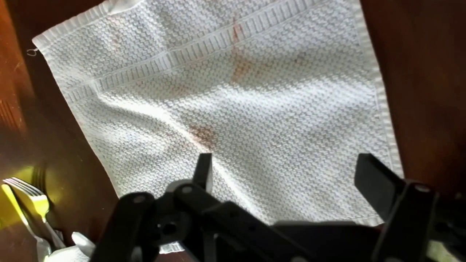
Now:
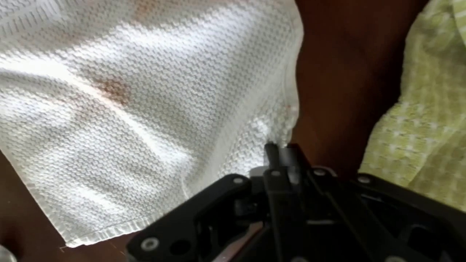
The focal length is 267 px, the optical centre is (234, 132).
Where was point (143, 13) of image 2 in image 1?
[241, 74]
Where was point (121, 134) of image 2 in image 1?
hidden
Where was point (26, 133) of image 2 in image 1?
[126, 156]
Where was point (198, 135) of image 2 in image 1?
[271, 180]
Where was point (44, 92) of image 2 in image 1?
[147, 127]
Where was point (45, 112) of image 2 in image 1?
[144, 142]
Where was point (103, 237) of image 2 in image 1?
[175, 249]
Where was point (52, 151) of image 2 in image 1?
[144, 174]
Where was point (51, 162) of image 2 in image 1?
[142, 183]
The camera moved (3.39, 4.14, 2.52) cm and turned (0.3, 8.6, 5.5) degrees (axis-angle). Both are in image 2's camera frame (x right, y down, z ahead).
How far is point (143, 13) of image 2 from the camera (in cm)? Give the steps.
In image 1: (241, 74)
Lens distortion: small
Corrected for the turn = (241, 74) rotated by (-0.3, -8.6, -5.5) degrees = (195, 76)
Parallax in y = 76 - 13 = 63 px
Pixels from centre = 76 - 132 = -56 px
Depth = (focal length × move down - pixels from centre × move ahead) / parallax = (267 × 4.14 - (-56) × 2.52) / 63 = (1105.38 - (-141.12)) / 63 = 1246.5 / 63 = 19.8 cm
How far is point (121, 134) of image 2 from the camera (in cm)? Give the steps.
In image 1: hidden, so can't triangulate
Estimated depth ≈ 24.1 cm
